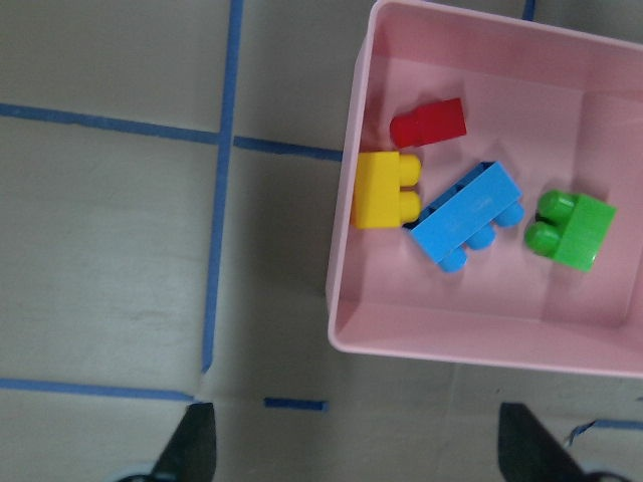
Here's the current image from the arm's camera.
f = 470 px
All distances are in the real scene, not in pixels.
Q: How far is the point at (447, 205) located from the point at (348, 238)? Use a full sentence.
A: The point at (348, 238) lies at a distance from the point at (447, 205) of about 9.1 centimeters.
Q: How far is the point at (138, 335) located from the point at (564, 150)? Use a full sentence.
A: The point at (564, 150) lies at a distance from the point at (138, 335) of about 42.1 centimeters.
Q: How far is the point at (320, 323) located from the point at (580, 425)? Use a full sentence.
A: The point at (580, 425) lies at a distance from the point at (320, 323) of about 29.2 centimeters.
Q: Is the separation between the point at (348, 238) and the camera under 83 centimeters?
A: Yes.
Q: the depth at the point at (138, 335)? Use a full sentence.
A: From the viewpoint of this photo, the point at (138, 335) is 41.7 centimeters away.
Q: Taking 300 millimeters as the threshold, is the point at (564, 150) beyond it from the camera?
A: Yes.
